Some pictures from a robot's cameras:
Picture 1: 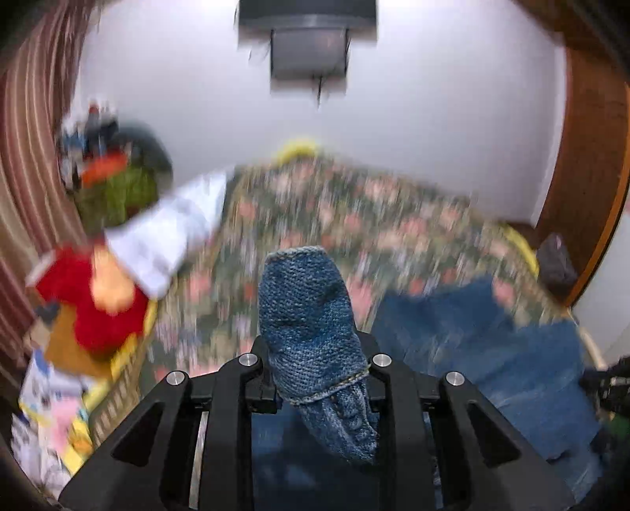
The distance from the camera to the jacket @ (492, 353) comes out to 24.1 cm.
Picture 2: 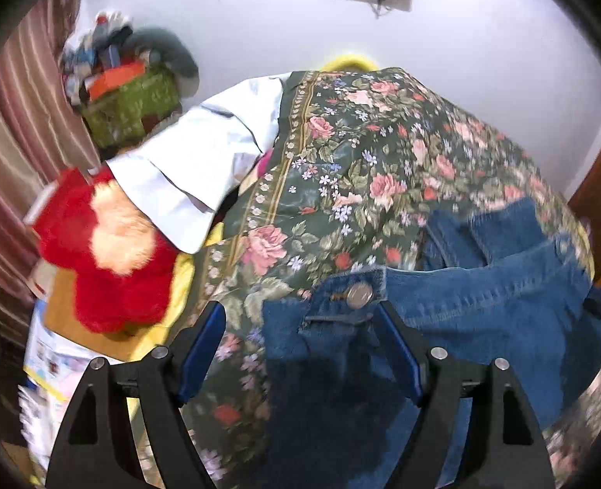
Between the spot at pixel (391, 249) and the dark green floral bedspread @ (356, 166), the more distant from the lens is the dark green floral bedspread @ (356, 166).
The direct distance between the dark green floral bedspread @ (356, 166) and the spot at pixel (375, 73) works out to 32.2 cm.
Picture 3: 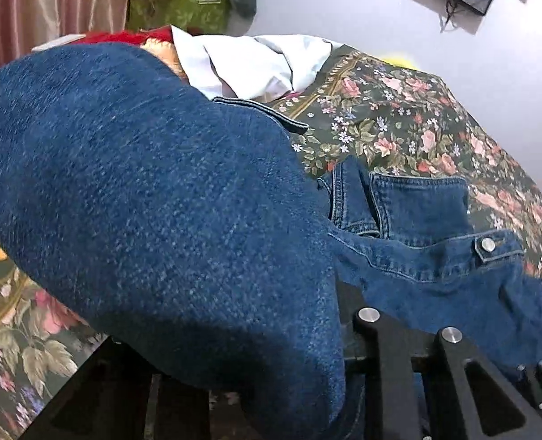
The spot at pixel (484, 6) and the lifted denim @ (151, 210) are 143.4 cm apart.
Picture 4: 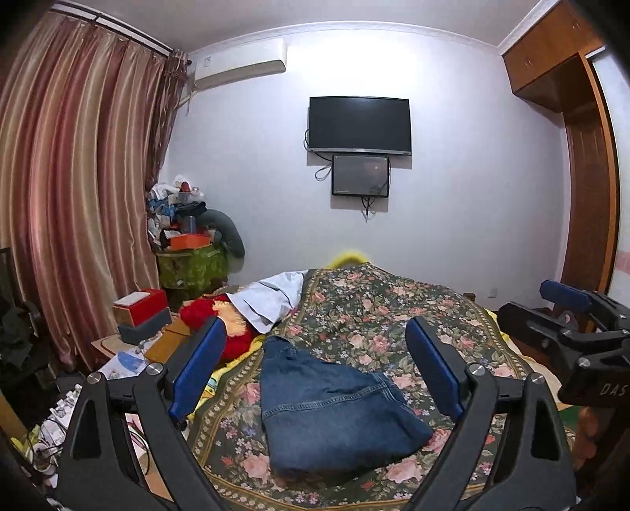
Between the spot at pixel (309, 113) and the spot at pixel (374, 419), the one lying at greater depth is the spot at pixel (309, 113).
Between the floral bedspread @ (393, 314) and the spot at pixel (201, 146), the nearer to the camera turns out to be the floral bedspread @ (393, 314).
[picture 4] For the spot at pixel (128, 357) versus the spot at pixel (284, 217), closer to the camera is the spot at pixel (128, 357).
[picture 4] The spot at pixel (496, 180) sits 149.9 cm from the camera.
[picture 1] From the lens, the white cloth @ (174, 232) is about 48.7 cm away.
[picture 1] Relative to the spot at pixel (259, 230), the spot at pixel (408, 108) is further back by 69.2 cm.
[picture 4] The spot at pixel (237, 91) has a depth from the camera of 167.5 cm.
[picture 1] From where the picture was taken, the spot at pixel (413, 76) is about 106.7 cm away.
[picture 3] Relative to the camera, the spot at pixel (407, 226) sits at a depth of 27.7 cm.
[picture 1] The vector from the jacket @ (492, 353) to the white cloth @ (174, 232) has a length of 64.0 cm.
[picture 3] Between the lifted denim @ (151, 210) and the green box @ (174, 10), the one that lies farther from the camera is the green box.
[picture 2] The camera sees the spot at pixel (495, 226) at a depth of 21.3 cm.
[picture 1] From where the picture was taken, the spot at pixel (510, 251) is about 43.2 cm away.
